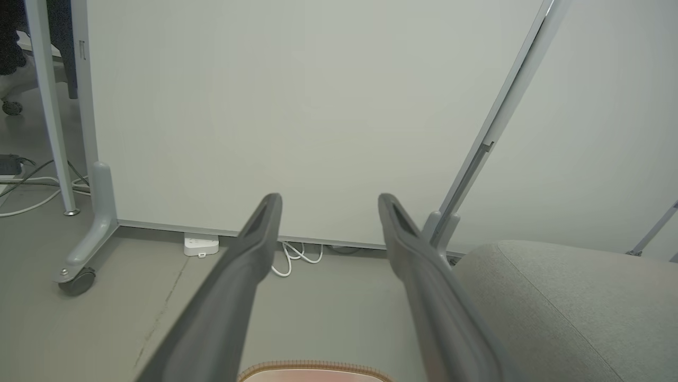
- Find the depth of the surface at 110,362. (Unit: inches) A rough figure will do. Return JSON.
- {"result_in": 18}
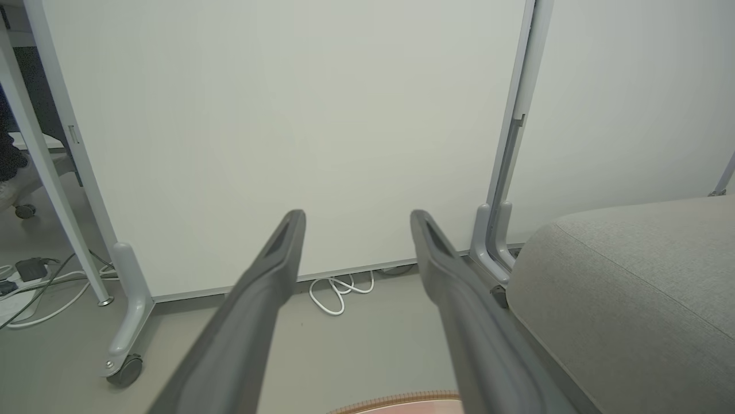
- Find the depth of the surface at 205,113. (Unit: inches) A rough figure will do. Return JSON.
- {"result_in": 22}
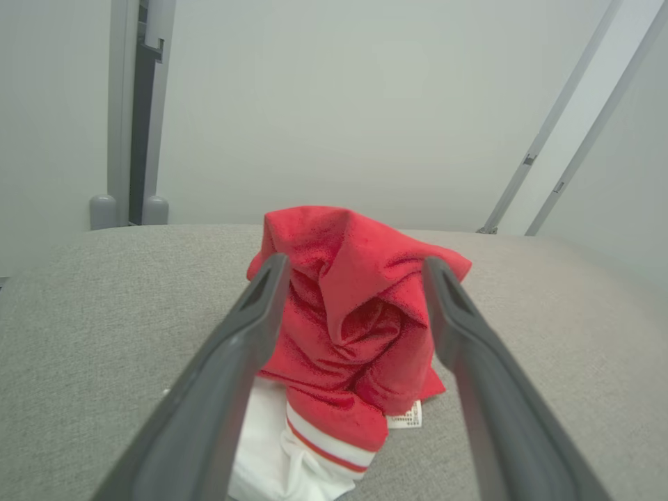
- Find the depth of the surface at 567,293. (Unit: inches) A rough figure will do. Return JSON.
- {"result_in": 18}
